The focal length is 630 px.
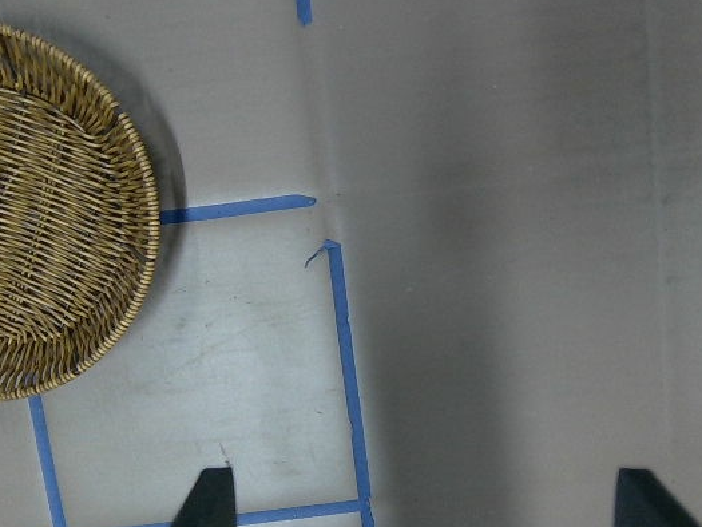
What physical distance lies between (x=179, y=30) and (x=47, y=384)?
0.845ft

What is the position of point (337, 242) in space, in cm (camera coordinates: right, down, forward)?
(-1.0, -1.5, 45.3)

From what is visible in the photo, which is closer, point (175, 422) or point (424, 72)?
point (424, 72)

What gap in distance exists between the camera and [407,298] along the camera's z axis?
457mm

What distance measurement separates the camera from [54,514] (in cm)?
48.1

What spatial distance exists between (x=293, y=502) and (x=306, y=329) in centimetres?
13.7

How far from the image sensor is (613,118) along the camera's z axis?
43.8 centimetres

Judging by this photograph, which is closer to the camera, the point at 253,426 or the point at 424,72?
the point at 424,72

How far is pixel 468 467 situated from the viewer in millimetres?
472

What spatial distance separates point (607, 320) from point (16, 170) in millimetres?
436

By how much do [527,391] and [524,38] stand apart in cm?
25.4

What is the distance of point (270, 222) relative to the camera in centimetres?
45.1

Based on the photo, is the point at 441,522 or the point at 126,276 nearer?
the point at 126,276

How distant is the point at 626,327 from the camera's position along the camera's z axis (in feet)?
1.498

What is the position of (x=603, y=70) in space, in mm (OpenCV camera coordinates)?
(176, -134, 433)

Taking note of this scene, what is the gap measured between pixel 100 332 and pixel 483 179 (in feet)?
0.946

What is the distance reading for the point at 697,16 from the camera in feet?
1.404

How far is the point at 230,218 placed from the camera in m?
0.451

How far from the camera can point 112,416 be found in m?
0.471

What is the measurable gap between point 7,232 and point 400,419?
0.315m

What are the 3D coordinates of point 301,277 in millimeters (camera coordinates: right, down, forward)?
(-36, 10, 456)
